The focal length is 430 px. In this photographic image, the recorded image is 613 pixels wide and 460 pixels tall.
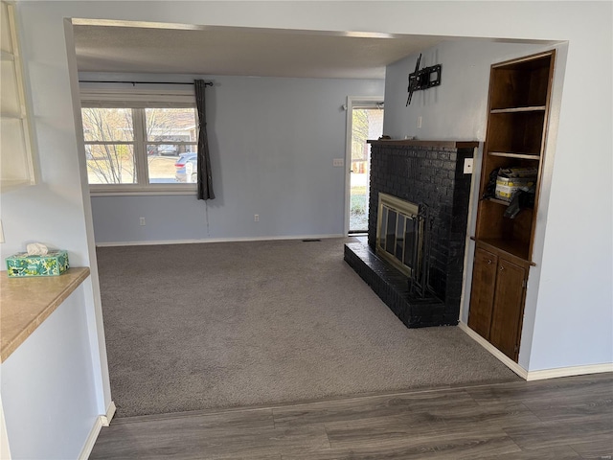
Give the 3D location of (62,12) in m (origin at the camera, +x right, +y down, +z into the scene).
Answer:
(-1.00, -0.89, 1.76)

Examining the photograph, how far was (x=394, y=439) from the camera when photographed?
212cm

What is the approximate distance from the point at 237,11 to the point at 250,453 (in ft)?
6.62

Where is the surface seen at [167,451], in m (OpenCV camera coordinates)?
(-0.66, 1.05, 2.03)

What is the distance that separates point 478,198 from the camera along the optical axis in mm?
3100

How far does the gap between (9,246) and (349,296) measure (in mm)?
2734

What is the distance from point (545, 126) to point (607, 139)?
0.34 m

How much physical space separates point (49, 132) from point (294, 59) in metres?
2.99

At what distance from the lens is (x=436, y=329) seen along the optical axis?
3338 millimetres

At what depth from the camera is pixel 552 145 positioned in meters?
2.37

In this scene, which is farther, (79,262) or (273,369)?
(273,369)

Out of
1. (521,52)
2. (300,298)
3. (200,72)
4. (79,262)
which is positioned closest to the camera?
(79,262)

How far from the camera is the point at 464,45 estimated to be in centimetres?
317

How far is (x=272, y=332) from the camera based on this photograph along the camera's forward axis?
3273 millimetres

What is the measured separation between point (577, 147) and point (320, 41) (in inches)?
81.4

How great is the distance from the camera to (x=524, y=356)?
8.73 feet

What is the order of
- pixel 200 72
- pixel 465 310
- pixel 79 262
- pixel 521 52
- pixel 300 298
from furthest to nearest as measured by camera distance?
pixel 200 72
pixel 300 298
pixel 465 310
pixel 521 52
pixel 79 262

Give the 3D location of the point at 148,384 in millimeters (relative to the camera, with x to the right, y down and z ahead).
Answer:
(-947, 930, 2574)

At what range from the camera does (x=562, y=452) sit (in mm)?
2031

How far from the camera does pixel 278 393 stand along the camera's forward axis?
2498 millimetres

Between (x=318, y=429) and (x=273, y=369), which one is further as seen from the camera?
(x=273, y=369)

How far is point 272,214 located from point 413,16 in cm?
420

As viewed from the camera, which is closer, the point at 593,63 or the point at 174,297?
the point at 593,63
